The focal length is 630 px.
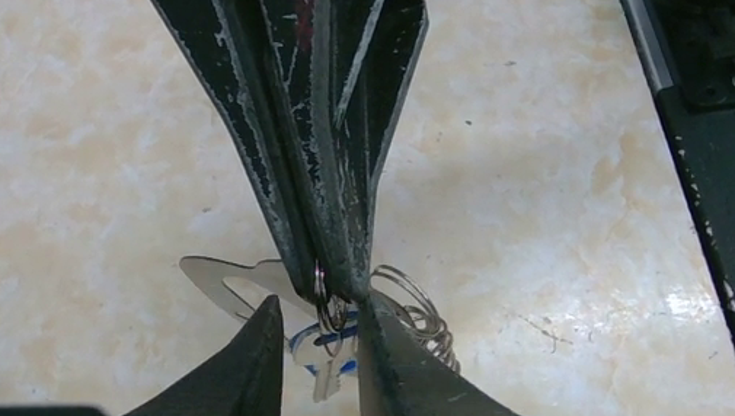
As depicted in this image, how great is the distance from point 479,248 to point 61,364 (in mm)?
274

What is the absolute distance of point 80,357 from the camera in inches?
15.18

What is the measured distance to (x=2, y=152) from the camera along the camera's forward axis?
0.475 meters

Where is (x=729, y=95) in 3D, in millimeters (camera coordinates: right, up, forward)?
(227, 71, 412)

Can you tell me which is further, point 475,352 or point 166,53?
point 166,53

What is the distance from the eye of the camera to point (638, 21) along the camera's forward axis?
18.02 inches

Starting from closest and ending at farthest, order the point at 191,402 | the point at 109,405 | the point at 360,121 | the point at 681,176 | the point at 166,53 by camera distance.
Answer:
the point at 191,402 < the point at 360,121 < the point at 109,405 < the point at 681,176 < the point at 166,53

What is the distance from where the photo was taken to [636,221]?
0.389 metres

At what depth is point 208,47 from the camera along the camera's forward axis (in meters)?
0.117

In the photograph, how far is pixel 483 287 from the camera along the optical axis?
379mm

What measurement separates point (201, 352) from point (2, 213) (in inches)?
7.93

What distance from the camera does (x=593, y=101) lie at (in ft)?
1.423

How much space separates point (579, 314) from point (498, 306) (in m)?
0.045

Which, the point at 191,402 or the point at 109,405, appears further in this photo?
the point at 109,405

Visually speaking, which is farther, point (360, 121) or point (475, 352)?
point (475, 352)

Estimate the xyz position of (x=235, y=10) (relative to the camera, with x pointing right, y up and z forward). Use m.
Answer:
(-0.024, 0.036, 0.115)

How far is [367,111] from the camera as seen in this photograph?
153 mm

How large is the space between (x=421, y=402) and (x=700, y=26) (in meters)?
0.437

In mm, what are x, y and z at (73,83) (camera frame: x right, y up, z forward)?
(-241, 102, 500)

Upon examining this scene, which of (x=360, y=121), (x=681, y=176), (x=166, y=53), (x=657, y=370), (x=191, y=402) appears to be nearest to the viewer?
(x=191, y=402)

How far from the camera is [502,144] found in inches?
16.74

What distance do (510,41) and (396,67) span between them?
335mm
